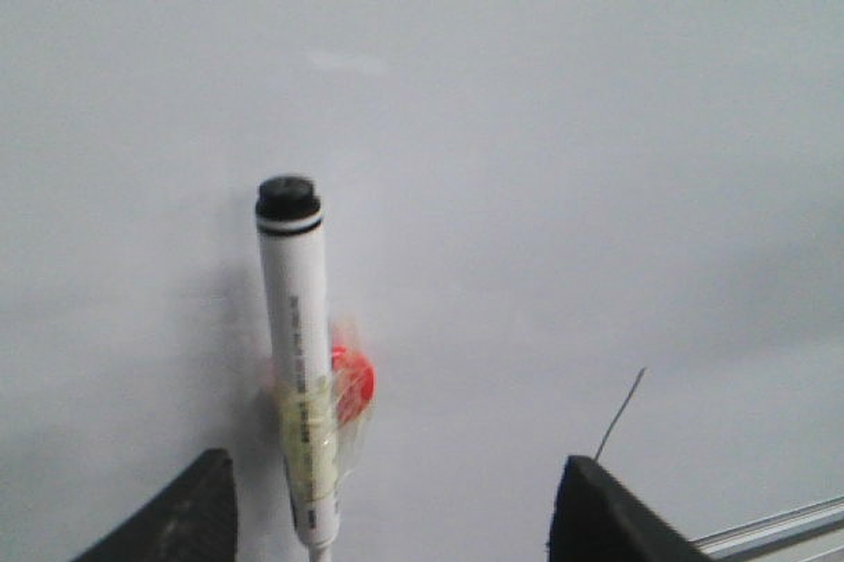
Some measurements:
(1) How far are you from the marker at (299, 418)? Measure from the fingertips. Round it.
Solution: 0.07 m
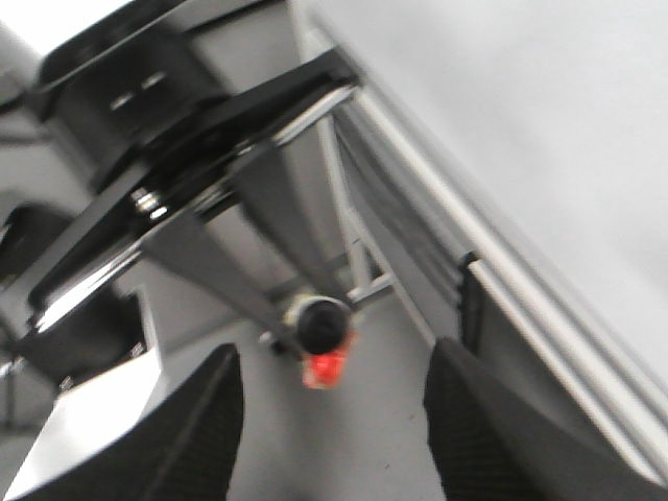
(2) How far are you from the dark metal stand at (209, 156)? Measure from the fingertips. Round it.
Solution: 0.11 m
